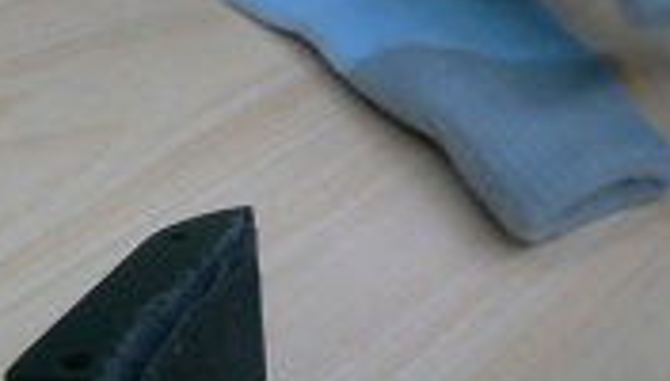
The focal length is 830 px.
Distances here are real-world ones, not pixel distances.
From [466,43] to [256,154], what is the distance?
64mm

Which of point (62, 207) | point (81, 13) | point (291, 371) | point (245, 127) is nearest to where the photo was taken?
point (291, 371)

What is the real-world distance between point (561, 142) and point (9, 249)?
0.120m

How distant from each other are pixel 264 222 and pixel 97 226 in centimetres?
3.4

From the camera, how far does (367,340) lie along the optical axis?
0.171 meters

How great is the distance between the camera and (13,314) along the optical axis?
0.170m

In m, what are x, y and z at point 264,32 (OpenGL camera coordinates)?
(-0.018, 0.043, -0.234)

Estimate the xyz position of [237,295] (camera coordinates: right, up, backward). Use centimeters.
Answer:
(-1.0, -1.1, -9.1)

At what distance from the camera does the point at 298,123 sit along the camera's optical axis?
21.2 cm

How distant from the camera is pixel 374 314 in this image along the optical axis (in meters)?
0.176

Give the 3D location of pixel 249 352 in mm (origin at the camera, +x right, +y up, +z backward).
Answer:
(-9, -18, -95)

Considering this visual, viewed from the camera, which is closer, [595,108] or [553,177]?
[553,177]

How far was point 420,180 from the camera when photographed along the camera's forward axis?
202mm

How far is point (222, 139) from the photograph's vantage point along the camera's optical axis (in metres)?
0.206

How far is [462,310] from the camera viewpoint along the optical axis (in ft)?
0.584

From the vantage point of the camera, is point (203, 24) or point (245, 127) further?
point (203, 24)

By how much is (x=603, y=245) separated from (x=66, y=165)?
0.408 ft

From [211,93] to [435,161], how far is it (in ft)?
0.192

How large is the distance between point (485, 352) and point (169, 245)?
9.9 centimetres

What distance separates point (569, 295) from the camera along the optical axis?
18.3 cm

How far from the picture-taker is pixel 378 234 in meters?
0.190

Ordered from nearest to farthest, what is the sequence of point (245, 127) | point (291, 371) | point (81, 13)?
point (291, 371)
point (245, 127)
point (81, 13)

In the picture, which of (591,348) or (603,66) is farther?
(603,66)
